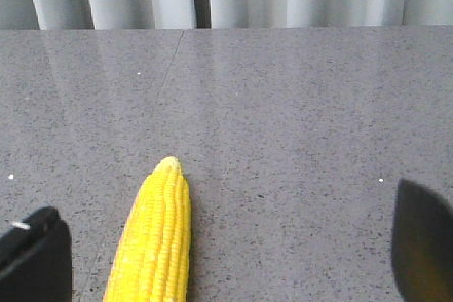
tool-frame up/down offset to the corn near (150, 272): 0.138 m down.
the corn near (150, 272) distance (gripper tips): 0.216 m.
